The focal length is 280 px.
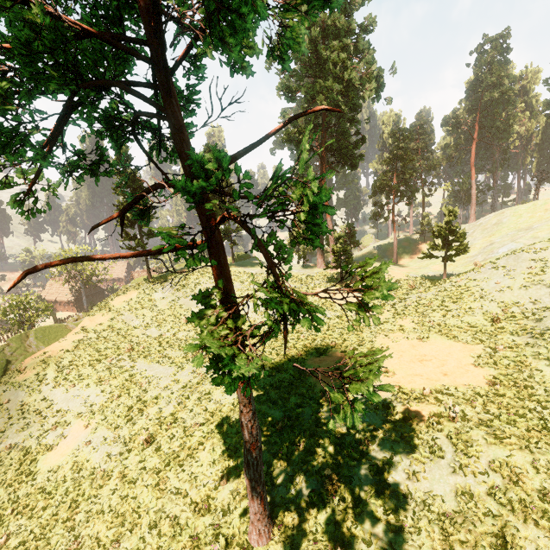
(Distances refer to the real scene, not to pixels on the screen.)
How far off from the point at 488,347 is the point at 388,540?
480 inches

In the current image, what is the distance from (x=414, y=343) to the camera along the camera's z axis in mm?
17512

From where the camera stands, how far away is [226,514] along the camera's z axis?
10.5 meters

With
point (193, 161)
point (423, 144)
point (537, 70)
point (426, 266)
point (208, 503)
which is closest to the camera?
point (193, 161)

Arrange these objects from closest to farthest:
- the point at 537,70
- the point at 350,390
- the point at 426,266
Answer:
1. the point at 350,390
2. the point at 426,266
3. the point at 537,70

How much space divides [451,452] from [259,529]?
7.06 m

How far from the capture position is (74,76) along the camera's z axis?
16.3ft

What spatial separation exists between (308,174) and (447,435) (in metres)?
11.6

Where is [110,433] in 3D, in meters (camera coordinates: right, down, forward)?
(-9.75, 9.39, 16.35)

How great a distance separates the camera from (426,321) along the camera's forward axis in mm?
19399

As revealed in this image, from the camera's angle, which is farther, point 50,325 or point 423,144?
point 423,144

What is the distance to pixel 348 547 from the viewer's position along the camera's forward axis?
27.6ft

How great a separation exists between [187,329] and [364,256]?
43367mm

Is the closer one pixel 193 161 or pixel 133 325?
pixel 193 161

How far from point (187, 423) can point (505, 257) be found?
26462 millimetres

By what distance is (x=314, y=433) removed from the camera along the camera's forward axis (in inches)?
491

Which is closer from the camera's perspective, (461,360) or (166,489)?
(166,489)

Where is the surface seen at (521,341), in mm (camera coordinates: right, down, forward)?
(13722, 3710, 15404)

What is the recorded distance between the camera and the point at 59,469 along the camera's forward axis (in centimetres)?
1526

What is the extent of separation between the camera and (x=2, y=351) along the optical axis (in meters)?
24.4

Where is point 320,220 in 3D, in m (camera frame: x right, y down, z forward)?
(0.68, -0.81, 4.13)

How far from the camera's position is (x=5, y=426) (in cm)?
1836

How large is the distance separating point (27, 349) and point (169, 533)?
24.2 metres
